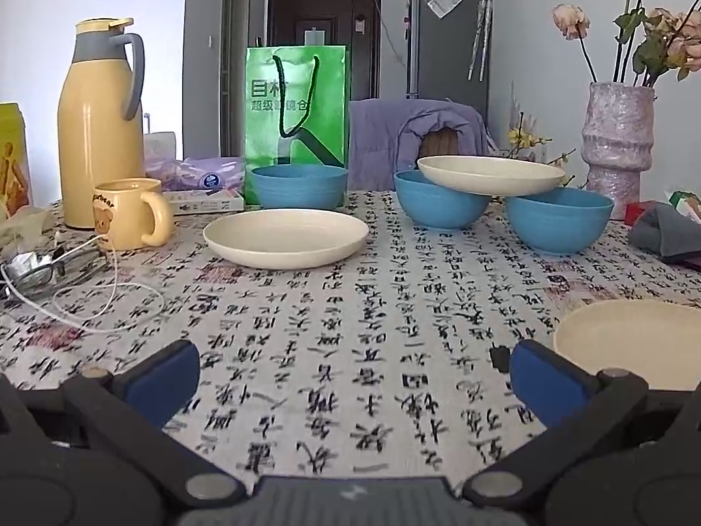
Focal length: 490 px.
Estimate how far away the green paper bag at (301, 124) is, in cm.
81.5
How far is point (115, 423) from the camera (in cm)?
7.1
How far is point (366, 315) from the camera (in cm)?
40.5
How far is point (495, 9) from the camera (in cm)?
285.6
